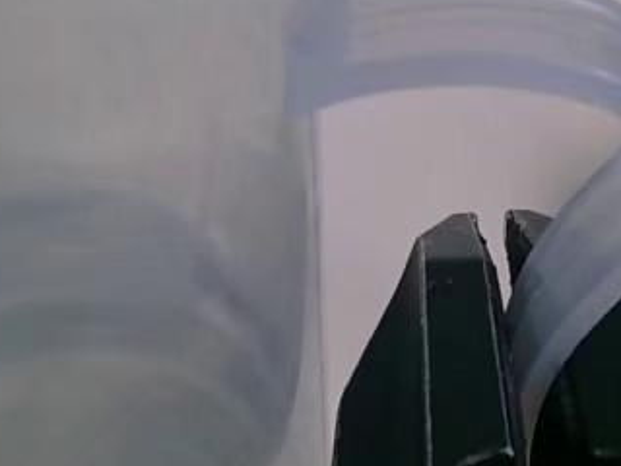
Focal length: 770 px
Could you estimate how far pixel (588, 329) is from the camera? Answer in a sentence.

Pixel (588, 329) is at a depth of 0.065 meters.

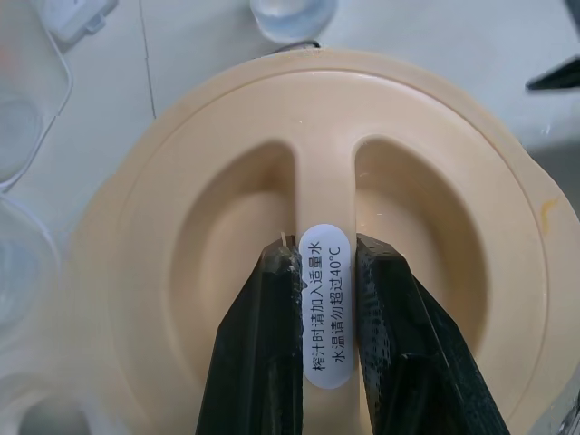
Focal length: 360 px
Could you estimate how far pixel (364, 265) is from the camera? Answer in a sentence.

Pixel (364, 265) is at a depth of 0.084 meters.

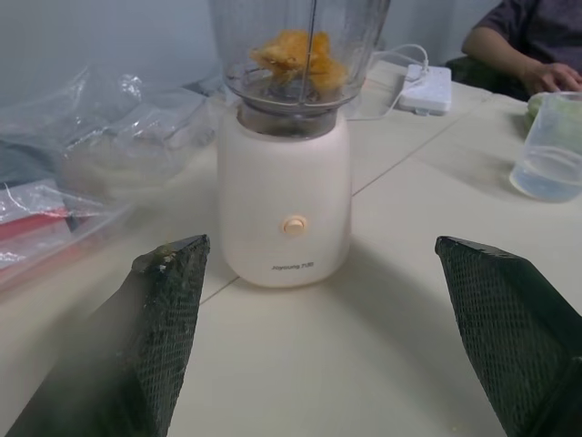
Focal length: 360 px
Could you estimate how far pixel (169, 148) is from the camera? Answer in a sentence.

Pixel (169, 148) is at a depth of 0.475 meters.

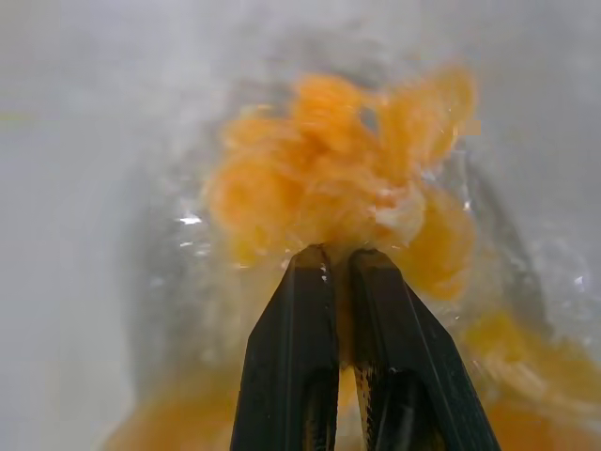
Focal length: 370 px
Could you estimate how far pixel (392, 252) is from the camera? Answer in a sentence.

Pixel (392, 252) is at a depth of 0.097 meters.

